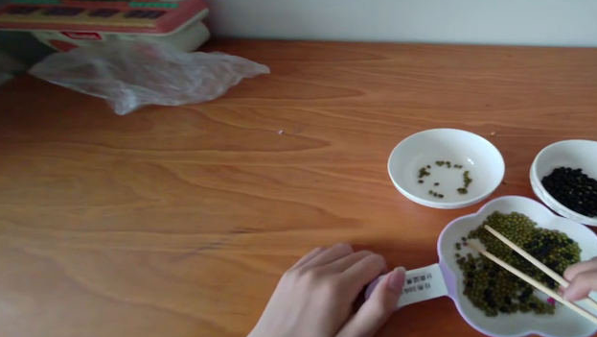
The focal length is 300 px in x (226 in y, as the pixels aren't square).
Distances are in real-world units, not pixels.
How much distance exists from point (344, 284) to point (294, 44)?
0.560 metres

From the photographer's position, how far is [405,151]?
0.301 meters

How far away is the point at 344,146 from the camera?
393 mm

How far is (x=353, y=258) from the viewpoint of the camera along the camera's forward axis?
0.876 feet

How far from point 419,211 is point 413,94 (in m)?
0.239

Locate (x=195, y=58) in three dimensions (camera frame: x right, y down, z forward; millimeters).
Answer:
(-142, -218, 524)

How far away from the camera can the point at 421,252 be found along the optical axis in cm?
29.2

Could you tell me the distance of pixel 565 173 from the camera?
0.252 metres

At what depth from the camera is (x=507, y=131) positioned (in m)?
0.322

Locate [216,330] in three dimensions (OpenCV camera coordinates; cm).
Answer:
(-5.7, 17.4, 31.6)

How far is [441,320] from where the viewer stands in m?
0.247

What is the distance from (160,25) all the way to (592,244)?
651 millimetres

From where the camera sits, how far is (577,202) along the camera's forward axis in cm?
23.3

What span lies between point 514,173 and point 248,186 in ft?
1.024

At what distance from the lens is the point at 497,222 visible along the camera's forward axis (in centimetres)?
26.1

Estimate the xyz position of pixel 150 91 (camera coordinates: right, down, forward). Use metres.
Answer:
(-0.192, -0.149, 0.533)

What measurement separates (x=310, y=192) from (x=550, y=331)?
275mm
